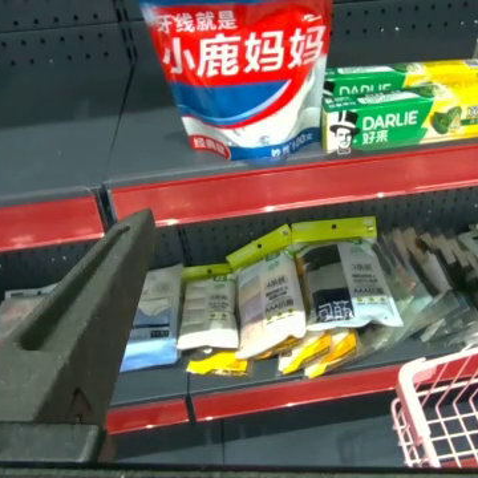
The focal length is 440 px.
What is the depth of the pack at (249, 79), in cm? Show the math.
True size ≈ 13.2 cm
Opposite edges: (167, 79), (323, 79)
Size in the image = 323 - 167 = 156 px
Depth = focal length × true size / size in the image = 440 × 13.2 / 156 = 37.2 cm
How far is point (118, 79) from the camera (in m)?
0.582
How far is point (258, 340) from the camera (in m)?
0.708
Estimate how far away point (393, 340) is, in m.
0.715
